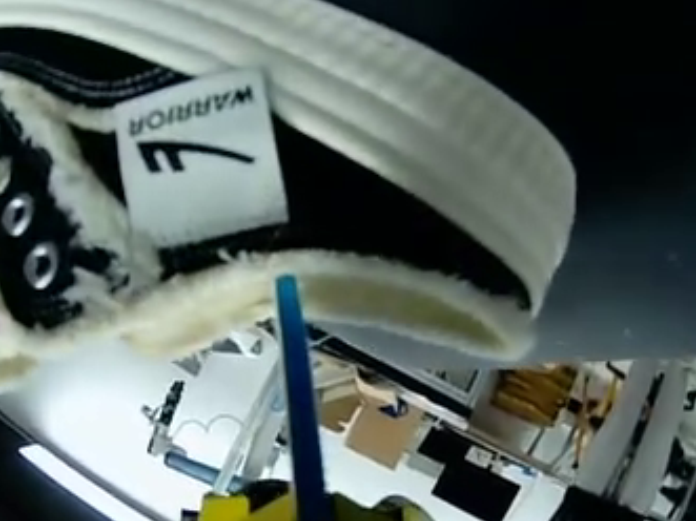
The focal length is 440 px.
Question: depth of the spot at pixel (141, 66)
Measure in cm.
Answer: 9.0 cm

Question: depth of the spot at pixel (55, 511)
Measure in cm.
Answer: 270.4 cm

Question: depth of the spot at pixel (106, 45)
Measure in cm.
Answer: 9.0 cm

